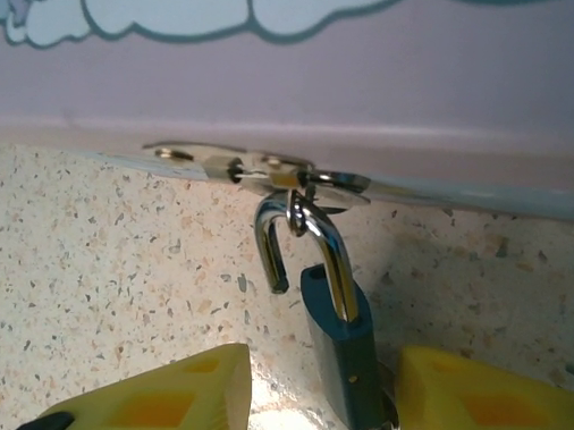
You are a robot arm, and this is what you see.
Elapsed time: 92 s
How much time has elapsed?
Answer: 92 seconds
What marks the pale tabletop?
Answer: Small scattered dark and brownish speckles
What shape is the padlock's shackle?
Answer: The shackle is a curved U shape, like a hook.
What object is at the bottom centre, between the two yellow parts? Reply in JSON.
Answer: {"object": "padlock"}
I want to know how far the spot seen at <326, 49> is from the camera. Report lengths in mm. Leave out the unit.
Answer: 37
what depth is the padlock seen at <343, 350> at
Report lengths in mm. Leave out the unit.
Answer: 76
